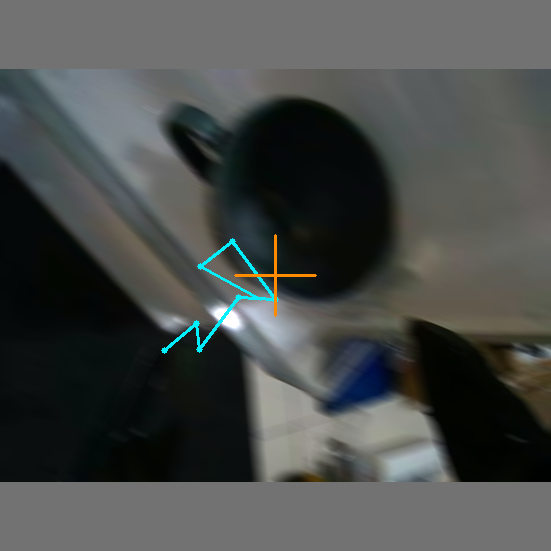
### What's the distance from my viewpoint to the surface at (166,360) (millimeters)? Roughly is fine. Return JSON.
{"estimate_mm": 80}

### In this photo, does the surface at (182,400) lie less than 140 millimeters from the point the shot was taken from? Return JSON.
{"estimate": true}

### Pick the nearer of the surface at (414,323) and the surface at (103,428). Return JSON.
{"estimate": "surface at (103,428)"}

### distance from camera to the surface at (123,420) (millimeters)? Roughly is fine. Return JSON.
{"estimate_mm": 66}

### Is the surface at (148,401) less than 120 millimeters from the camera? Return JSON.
{"estimate": true}

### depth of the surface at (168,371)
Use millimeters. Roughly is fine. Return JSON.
{"estimate_mm": 77}

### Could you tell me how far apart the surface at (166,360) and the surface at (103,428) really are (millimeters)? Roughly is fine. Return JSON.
{"estimate_mm": 18}

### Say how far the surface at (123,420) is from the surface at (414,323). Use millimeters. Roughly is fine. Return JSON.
{"estimate_mm": 81}

